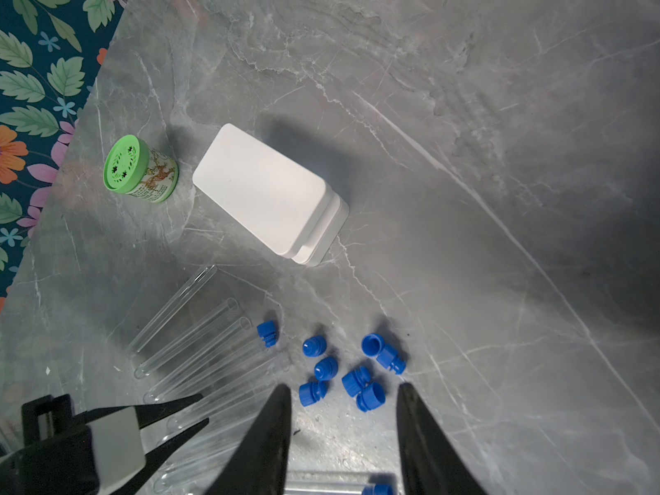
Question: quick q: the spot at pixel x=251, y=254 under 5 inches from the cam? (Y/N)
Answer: N

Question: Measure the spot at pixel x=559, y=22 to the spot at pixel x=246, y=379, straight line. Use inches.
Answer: 15

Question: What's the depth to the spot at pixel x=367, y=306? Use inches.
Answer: 9

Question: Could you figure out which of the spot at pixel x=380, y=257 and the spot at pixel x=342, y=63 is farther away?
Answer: spot at pixel x=342, y=63

